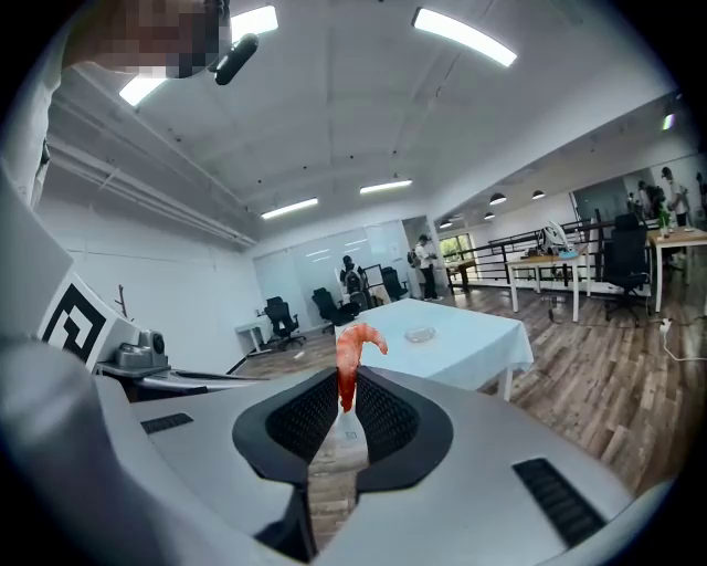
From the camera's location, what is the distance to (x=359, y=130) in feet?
8.075

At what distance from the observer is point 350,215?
4316 mm

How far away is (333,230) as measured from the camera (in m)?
4.263

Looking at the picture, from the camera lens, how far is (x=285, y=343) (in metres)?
3.428

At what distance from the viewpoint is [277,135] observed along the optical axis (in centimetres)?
207.3

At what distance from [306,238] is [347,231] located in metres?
1.087

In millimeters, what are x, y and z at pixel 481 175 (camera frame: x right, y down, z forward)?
(2566, -2161, 2503)

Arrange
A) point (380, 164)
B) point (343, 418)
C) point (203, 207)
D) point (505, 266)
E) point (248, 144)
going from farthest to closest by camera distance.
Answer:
point (380, 164)
point (505, 266)
point (203, 207)
point (248, 144)
point (343, 418)

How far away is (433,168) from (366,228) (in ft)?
8.135

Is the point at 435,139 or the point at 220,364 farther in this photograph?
the point at 435,139

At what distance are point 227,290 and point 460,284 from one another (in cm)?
563.8

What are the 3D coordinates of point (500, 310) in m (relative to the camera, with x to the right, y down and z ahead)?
(2.315, 0.420, 2.089)

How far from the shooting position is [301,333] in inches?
163.09

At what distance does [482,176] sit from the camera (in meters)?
2.486

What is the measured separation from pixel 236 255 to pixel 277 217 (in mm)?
1470

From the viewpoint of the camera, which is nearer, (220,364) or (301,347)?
(220,364)

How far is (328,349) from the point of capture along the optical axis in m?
2.695
